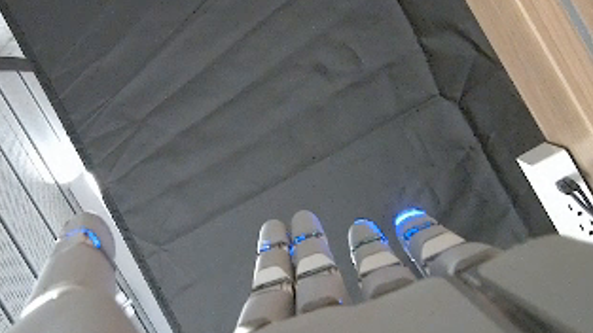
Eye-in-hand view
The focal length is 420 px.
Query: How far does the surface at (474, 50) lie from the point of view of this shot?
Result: The scene depth at the surface at (474, 50) is 80.1 cm.
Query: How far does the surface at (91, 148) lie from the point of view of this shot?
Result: The scene depth at the surface at (91, 148) is 99.6 cm.
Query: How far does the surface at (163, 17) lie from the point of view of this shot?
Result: The scene depth at the surface at (163, 17) is 90.9 cm.
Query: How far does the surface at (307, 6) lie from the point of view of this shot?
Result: The scene depth at the surface at (307, 6) is 84.3 cm.
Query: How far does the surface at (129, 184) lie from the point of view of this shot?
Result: The scene depth at the surface at (129, 184) is 98.5 cm.
